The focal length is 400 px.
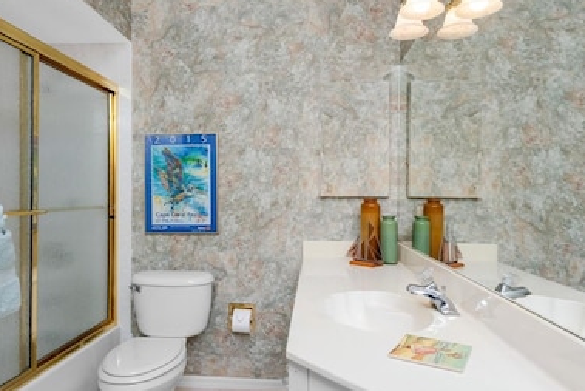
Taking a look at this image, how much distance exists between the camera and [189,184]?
2.34 metres

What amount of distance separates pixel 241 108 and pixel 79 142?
912 mm

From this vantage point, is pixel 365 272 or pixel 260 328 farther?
pixel 260 328

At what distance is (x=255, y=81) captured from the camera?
7.66ft

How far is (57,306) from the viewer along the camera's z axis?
6.31 feet

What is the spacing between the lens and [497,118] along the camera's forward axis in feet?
4.16

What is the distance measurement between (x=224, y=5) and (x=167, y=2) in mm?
353

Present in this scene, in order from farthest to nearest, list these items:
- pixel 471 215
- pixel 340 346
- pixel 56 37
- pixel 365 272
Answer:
pixel 56 37
pixel 365 272
pixel 471 215
pixel 340 346

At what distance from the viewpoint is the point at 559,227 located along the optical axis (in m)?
1.00

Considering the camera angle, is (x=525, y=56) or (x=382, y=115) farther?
(x=382, y=115)

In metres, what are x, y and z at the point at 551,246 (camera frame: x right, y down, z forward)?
(0.62, 0.12, 1.03)

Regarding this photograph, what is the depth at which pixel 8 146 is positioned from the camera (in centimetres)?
159

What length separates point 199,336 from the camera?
2.36m

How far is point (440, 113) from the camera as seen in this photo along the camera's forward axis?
69.9 inches

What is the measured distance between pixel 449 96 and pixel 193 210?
1.47m

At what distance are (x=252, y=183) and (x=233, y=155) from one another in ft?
0.64

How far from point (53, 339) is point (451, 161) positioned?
78.3 inches

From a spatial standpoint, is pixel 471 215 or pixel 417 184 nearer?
pixel 471 215

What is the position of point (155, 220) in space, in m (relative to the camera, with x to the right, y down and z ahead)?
(-0.83, 0.15, 2.36)

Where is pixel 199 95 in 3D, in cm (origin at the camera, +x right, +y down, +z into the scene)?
(-55, -59, 235)

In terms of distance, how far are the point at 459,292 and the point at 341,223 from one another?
96 centimetres

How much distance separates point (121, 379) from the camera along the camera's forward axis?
1.68m

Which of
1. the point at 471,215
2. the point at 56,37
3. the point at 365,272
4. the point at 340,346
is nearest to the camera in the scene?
the point at 340,346
